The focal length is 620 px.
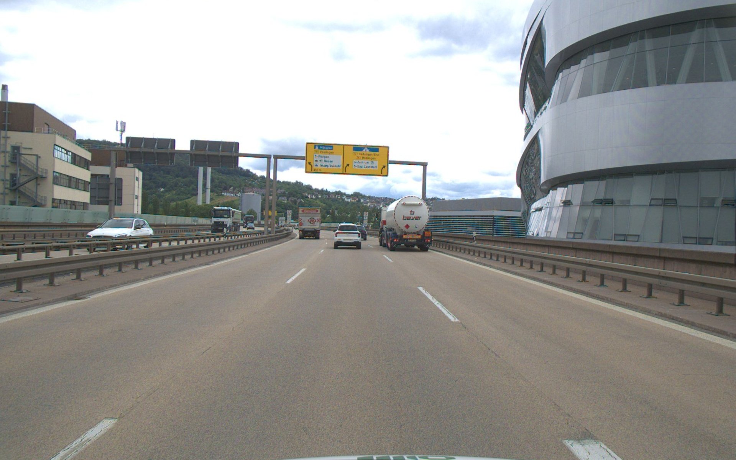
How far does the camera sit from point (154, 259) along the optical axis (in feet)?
67.4

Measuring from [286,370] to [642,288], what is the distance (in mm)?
11392

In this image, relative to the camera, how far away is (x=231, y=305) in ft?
39.4

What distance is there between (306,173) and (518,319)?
49.6 meters

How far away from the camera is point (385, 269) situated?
23.0 metres

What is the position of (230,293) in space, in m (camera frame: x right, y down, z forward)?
(-3.30, 1.46, 14.22)

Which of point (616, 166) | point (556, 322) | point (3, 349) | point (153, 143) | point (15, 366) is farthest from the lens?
point (616, 166)

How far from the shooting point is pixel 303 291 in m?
14.7

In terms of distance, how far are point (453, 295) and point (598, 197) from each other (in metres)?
58.2

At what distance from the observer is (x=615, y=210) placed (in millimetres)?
65693

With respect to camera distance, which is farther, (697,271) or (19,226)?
(19,226)

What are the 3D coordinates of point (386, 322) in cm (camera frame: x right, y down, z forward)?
(21, 152, 1028)

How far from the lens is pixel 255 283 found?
16.6m

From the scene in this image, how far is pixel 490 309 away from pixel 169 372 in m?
6.91

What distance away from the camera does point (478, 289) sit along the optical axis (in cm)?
1577

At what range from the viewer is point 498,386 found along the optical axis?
6.08 metres

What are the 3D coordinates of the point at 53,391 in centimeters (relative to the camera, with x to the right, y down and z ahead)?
(-299, 147, 579)

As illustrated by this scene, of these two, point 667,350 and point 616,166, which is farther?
point 616,166

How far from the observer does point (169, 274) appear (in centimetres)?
1908

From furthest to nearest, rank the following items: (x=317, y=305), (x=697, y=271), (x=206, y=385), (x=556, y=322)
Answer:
1. (x=697, y=271)
2. (x=317, y=305)
3. (x=556, y=322)
4. (x=206, y=385)

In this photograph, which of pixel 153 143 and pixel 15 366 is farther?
pixel 153 143

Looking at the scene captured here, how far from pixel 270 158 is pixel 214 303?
158 ft

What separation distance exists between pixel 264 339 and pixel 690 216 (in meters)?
61.9
